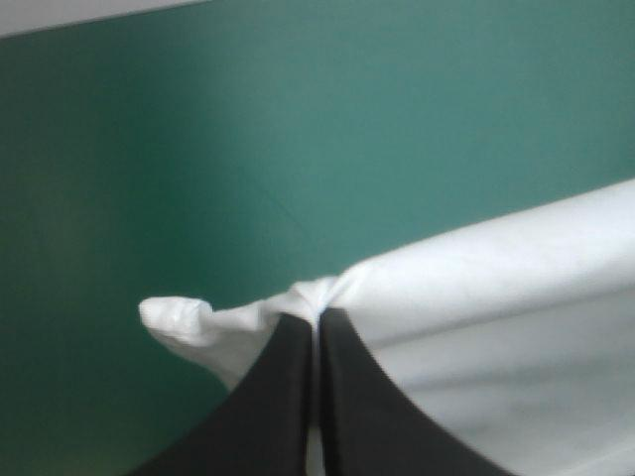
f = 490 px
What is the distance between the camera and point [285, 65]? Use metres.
~0.537 m

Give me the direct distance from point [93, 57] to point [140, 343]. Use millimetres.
~312 mm

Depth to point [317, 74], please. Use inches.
~21.0 in

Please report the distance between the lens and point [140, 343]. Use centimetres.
~42.4 cm

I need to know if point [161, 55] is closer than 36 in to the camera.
yep

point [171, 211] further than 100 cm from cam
nope

